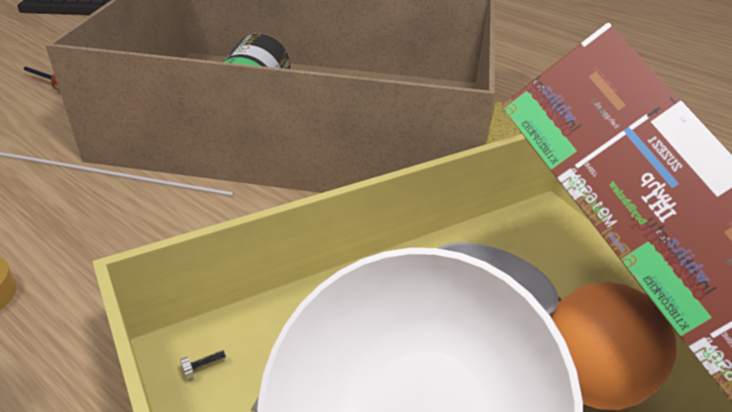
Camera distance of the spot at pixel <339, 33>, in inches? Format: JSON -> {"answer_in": 28.6}
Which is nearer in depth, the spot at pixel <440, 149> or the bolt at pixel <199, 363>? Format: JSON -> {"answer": "bolt at pixel <199, 363>"}
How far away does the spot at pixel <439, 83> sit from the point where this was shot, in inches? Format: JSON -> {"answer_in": 28.8}
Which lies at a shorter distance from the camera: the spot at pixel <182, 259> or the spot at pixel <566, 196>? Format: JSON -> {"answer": "spot at pixel <182, 259>"}
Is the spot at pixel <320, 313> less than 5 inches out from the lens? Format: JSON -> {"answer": false}
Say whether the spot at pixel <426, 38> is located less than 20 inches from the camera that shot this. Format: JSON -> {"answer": false}
